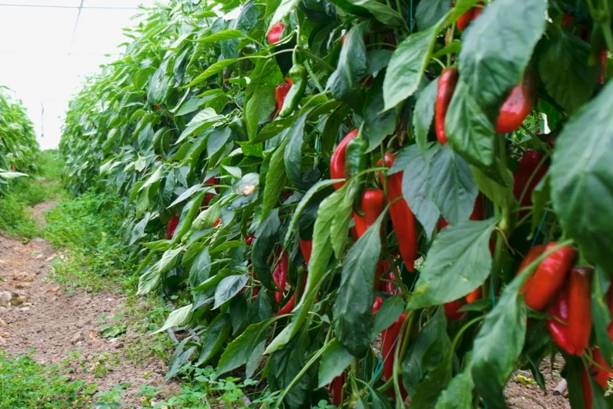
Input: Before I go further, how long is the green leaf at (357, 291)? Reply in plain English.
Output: Measured along its longest side, the green leaf at (357, 291) is about 185 mm.
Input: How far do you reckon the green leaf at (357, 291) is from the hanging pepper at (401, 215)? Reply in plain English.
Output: The vector from the green leaf at (357, 291) to the hanging pepper at (401, 215) has a length of 117 mm.
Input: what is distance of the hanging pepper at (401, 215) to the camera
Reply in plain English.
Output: The distance from the camera to the hanging pepper at (401, 215) is 1167 mm.
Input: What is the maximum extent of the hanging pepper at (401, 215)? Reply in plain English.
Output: In real life, the hanging pepper at (401, 215) is about 156 mm long.
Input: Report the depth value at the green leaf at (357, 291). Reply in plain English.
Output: The depth of the green leaf at (357, 291) is 1140 mm.
